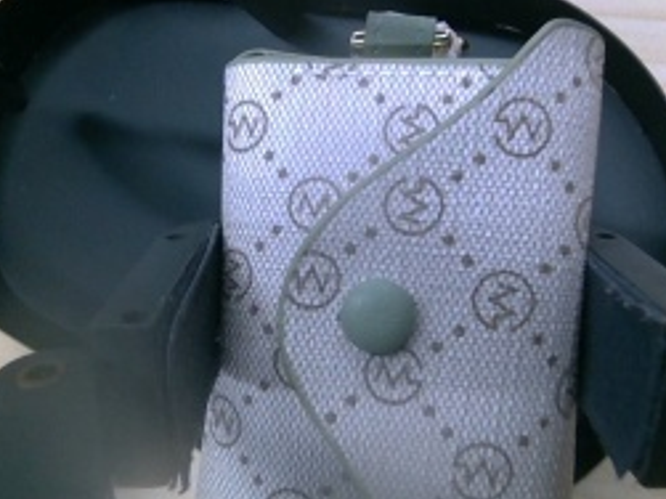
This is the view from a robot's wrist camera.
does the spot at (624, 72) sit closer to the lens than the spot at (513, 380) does no
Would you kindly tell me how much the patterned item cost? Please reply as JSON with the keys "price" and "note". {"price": null, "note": "The price can't be told from the photo."}
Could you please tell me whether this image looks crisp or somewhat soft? Somewhat soft and grainy
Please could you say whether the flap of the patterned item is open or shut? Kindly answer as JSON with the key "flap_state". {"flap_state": "shut"}
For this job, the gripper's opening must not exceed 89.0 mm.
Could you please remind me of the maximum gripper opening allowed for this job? 89.0 mm
